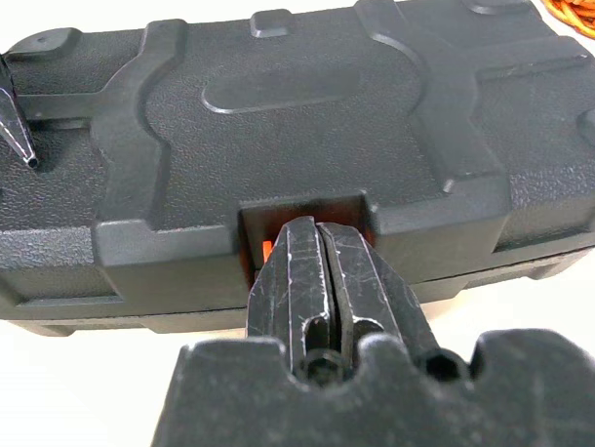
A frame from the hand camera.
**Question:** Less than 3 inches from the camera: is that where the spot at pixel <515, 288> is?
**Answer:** No

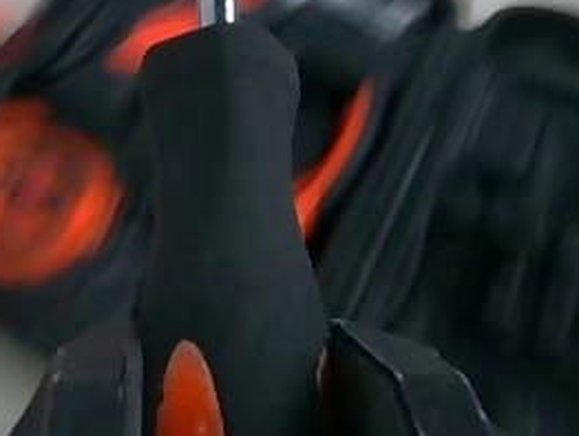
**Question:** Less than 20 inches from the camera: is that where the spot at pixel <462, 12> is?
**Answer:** Yes

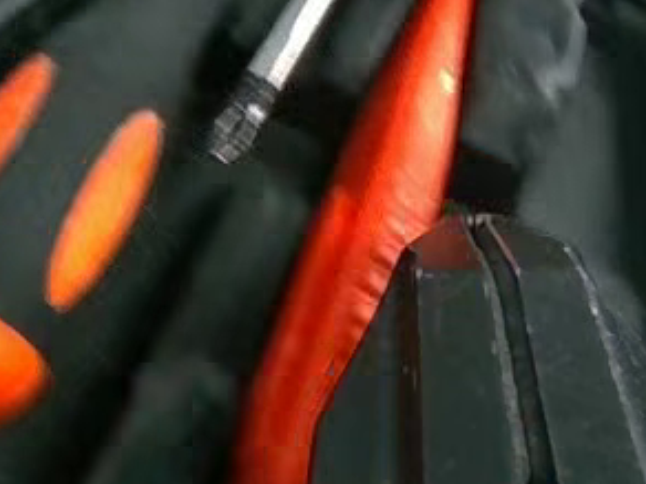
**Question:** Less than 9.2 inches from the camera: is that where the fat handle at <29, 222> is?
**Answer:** Yes

